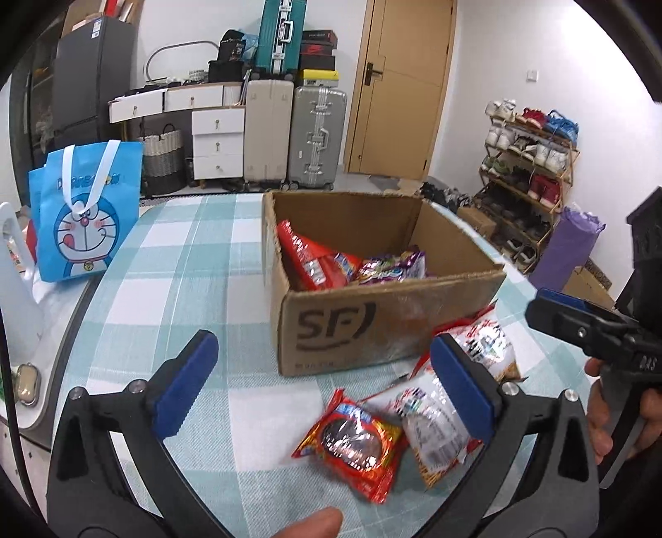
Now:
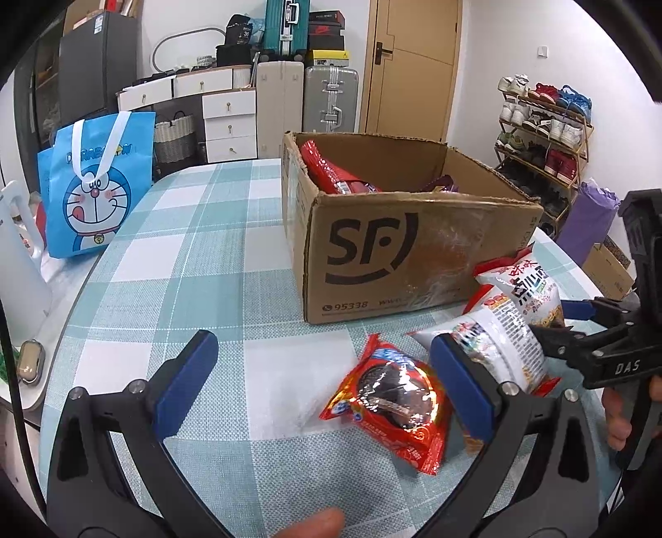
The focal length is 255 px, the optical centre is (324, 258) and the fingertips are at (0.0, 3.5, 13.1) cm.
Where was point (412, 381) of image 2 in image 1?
[366, 432]
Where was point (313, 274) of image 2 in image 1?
[285, 346]
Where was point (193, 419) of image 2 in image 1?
[188, 453]
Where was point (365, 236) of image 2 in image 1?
[328, 319]
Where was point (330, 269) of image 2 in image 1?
[300, 342]
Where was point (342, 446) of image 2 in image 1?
[309, 478]
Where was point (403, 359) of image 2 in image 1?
[361, 413]
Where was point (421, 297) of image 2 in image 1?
[383, 354]
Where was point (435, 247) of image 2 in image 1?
[393, 320]
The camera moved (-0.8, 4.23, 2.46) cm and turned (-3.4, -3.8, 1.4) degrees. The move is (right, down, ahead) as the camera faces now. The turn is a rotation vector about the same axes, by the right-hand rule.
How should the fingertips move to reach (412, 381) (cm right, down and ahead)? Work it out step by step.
In image 1: (366, 432)
Lens distortion: too large to triangulate
Depth: about 12.5 cm
Right of the camera: about 5.0 cm
Down from the camera: about 6.9 cm
From the fingertips = (right, down, depth) - fingertips = (5.0, 6.9, 12.5) - (0.0, 3.5, 13.1) = (5.0, 3.4, -0.6) cm
Is that point where the fingertips would close? no
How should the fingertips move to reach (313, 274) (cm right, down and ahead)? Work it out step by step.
In image 1: (285, 346)
Lens distortion: too large to triangulate
Depth: about 15.2 cm
Right of the camera = (x - centre x) * depth / focal length = (313 - 324) * 15.2 / 255 = -0.7 cm
Down from the camera = (y - centre y) * depth / focal length = (274 - 258) * 15.2 / 255 = 1.0 cm
From the fingertips = (right, down, depth) - fingertips = (-0.7, 1.0, 15.2) - (0.0, 3.5, 13.1) = (-0.7, -2.5, 2.1) cm
Is that point where the fingertips would close? no
